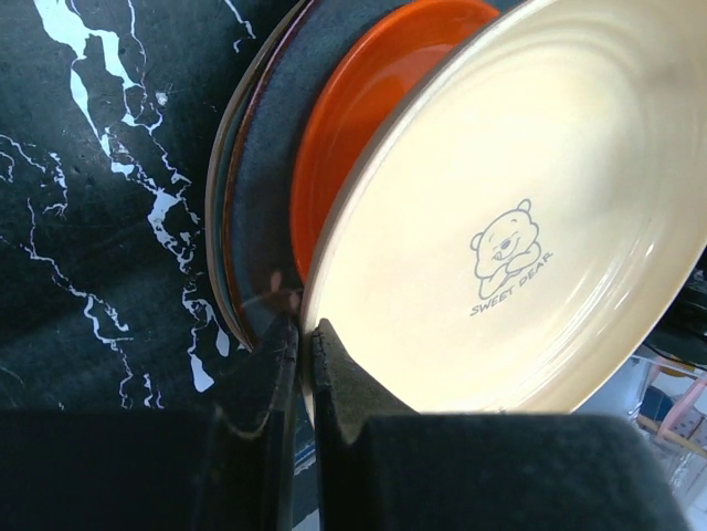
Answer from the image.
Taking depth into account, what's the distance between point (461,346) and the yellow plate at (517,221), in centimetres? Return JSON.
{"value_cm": 5.8}
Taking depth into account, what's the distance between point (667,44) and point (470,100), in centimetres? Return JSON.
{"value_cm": 7.4}
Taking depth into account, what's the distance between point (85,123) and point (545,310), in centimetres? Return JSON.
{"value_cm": 20.8}
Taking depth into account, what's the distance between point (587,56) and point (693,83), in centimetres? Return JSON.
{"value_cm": 5.0}
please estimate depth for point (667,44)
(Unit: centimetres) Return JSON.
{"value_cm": 16.6}
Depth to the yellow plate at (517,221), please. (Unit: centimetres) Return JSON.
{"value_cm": 19.3}
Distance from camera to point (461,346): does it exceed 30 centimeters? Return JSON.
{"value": false}
